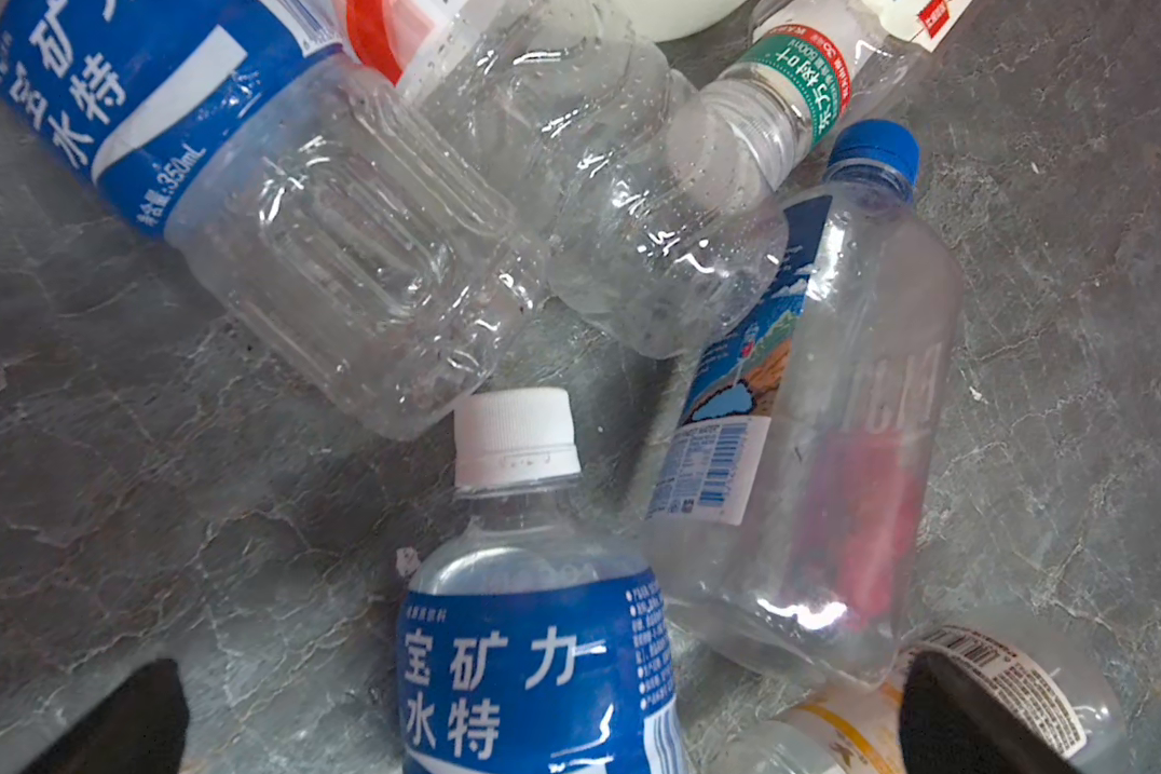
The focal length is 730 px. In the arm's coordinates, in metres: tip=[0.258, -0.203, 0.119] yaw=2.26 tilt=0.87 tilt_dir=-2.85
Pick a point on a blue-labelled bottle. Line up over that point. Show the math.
Blue-labelled bottle: at (541, 728)
Spot straight below the gripper: (386, 637)
Error right in the picture ≈ 0.024 m
Error up in the picture ≈ -0.013 m
Picture right, in the arm's axes = (cos(yaw), sin(yaw)) = (cos(2.26), sin(2.26)) = (-0.636, 0.772)
Picture up, in the arm's axes = (-sin(yaw), cos(yaw)) = (-0.772, -0.636)
Move = error right × picture right + error up × picture up = 0.024 × (-0.636, 0.772) + (-0.013) × (-0.772, -0.636) = (-0.005, 0.027) m
New position = tip + move = (0.258, -0.203) + (-0.005, 0.027) = (0.253, -0.176) m
Length of the move = √((-0.005)² + 0.027²) = 0.027 m
Lined up to begin with (within 0.02 m)? 0.027 ≥ 0.02, so no
